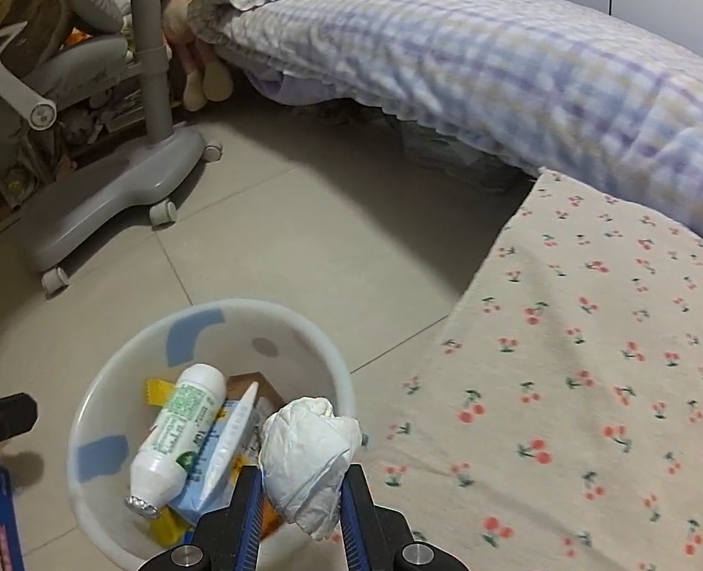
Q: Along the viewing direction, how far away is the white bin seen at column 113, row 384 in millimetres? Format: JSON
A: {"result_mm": 244}
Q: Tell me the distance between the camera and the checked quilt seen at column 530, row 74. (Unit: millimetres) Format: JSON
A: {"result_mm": 436}
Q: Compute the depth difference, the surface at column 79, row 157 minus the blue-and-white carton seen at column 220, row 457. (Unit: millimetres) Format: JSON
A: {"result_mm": 1011}
